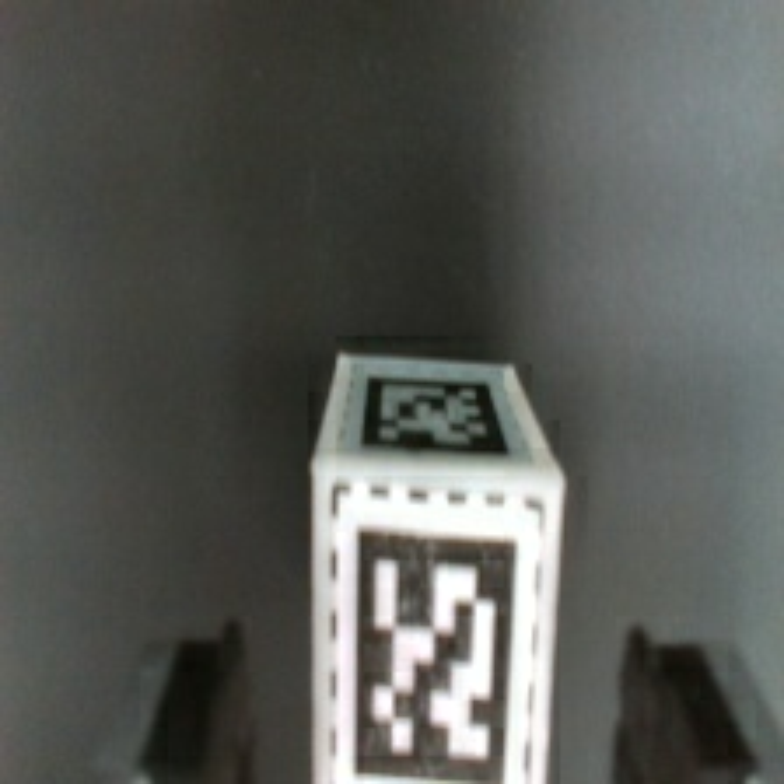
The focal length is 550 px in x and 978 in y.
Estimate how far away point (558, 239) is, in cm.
9.4
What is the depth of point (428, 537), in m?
0.07
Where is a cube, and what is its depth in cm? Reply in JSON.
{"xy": [439, 488], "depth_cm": 6.7}
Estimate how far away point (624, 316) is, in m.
0.10
